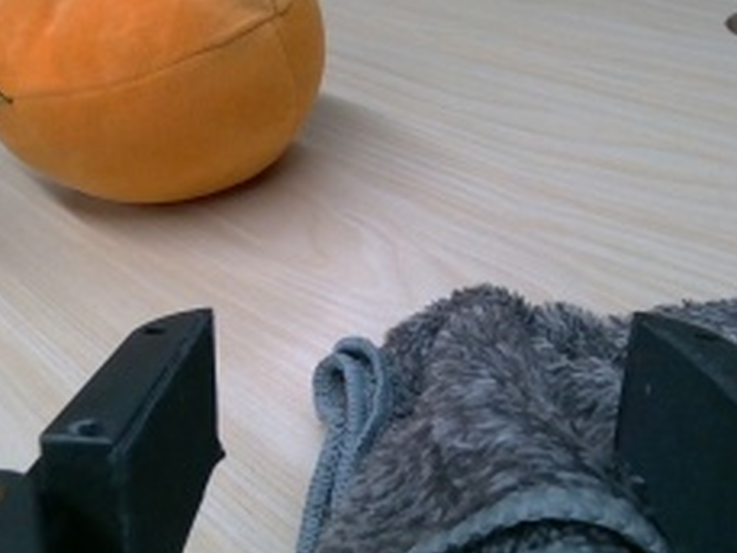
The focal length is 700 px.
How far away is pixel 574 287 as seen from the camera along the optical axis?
0.768 ft

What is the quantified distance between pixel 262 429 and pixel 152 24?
137mm

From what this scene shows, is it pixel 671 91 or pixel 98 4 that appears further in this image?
pixel 671 91

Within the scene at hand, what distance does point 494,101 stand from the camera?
33.8cm

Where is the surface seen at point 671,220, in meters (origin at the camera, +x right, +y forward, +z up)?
(0.109, 0.256, 0.020)

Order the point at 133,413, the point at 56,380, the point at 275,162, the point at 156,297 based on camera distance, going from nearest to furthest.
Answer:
the point at 133,413 < the point at 56,380 < the point at 156,297 < the point at 275,162

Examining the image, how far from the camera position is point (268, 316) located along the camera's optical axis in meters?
0.24

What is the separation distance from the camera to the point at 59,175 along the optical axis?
265mm

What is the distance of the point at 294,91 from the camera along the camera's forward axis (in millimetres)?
263

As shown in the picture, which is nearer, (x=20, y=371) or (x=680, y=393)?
(x=680, y=393)

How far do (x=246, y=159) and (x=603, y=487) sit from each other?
0.21 meters

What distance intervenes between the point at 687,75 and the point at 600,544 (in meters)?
0.32

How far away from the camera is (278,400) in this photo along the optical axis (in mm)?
207

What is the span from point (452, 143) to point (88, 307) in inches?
6.56

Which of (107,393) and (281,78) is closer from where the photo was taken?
(107,393)

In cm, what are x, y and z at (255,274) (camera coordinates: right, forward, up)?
(-4.1, 25.4, 0.0)

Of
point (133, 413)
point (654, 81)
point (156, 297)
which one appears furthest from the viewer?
point (654, 81)

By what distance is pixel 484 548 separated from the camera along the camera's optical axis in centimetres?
8.2

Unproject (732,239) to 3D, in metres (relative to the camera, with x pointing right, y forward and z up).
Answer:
(0.126, 0.245, 0.013)

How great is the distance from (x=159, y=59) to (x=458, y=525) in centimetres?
19.9

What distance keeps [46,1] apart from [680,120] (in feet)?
0.84

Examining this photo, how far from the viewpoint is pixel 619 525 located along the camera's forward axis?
0.08 m

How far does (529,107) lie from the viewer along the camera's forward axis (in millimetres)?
330
